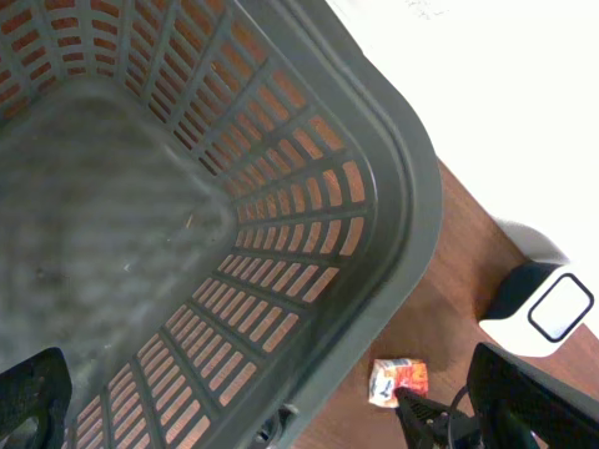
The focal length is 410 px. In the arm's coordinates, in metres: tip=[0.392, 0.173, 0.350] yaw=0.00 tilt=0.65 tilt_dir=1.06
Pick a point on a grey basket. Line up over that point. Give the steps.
Grey basket: at (177, 226)
Spot straight below the gripper: (154, 288)
Offset right in the picture: about 0.022 m
Offset up in the picture: about 0.064 m
Picture right, in the arm's axes = (cos(yaw), sin(yaw)) = (cos(0.00), sin(0.00)) = (1.000, 0.000)
Picture up, in the arm's axes = (-sin(yaw), cos(yaw)) = (0.000, 1.000)
Move = offset right * picture right + offset up * picture up = 0.022 * (1.000, 0.000) + 0.064 * (0.000, 1.000) = (0.022, 0.064) m
New position = tip + move = (0.392, 0.173) + (0.022, 0.064) = (0.414, 0.237) m
Distance to move = sqrt(0.022^2 + 0.064^2) = 0.068 m
Already lined up (within 0.02 m)? 0.068 >= 0.02, so no
